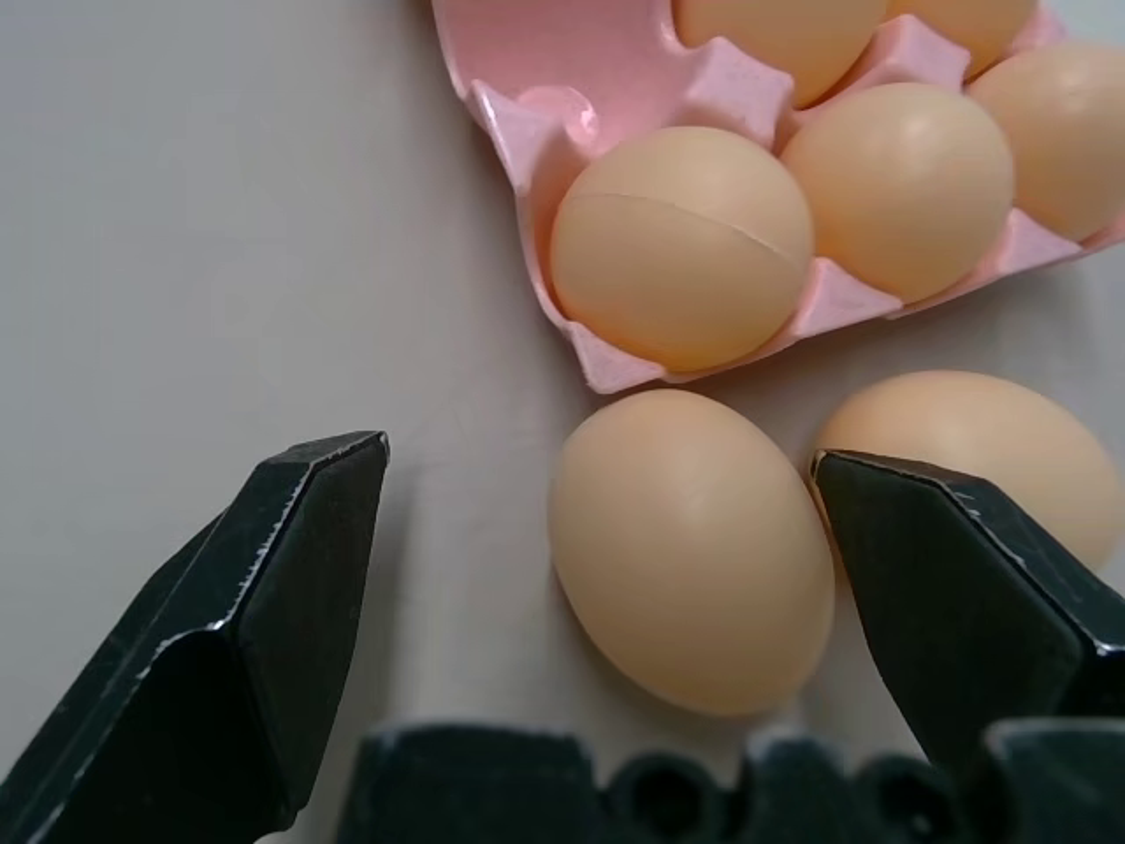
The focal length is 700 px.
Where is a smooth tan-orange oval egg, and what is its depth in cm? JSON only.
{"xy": [689, 544], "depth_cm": 8.6}
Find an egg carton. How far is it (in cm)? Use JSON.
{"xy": [565, 80], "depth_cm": 13.6}
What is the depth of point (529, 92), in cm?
13.5
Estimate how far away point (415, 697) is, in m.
0.099
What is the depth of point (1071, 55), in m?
0.131
